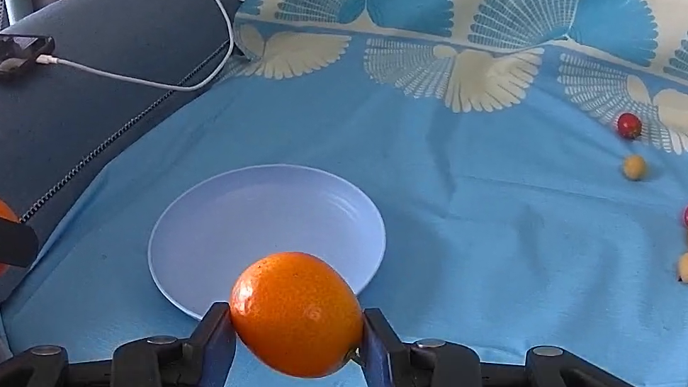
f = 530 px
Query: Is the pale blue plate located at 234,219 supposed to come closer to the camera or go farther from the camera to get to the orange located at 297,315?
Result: closer
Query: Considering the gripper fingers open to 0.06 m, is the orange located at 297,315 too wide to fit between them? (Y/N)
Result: N
